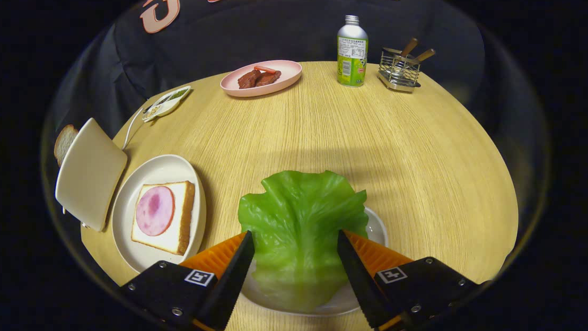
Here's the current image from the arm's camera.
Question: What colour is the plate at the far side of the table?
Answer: Pink

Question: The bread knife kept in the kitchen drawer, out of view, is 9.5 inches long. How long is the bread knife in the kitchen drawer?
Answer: The bread knife is 9.5 inches long.

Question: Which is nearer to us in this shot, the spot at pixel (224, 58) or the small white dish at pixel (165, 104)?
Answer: The closer one is the small white dish at pixel (165, 104).

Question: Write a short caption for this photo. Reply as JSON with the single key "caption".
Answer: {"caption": "A gripper reaches toward food laid out on a wooden table"}

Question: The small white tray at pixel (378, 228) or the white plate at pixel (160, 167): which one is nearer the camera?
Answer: The small white tray is in front.

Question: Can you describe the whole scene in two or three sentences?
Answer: A two-fingered gripper holds a green lettuce leaf over a plate on a light wooden table. To the left is a white plate with a slice of bread topped with a round pink slice, and farther back are a plate of reddish-brown food, a green and white bottle and a wire holder with utensils. Dark fabric hangs behind the table.

